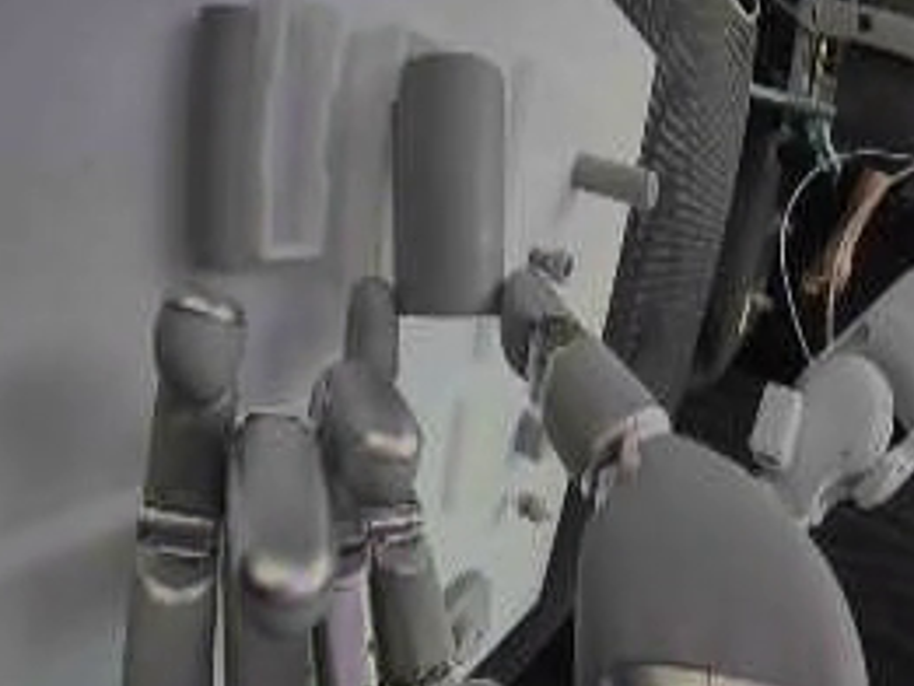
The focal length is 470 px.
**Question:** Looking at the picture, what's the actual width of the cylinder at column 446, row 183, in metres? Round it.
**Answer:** ~0.03 m

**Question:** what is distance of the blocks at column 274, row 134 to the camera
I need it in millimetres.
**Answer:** ~105 mm

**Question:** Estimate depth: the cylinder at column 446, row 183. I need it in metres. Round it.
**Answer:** ~0.12 m

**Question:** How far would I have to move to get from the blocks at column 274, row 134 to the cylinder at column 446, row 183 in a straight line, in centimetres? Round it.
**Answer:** ~5 cm

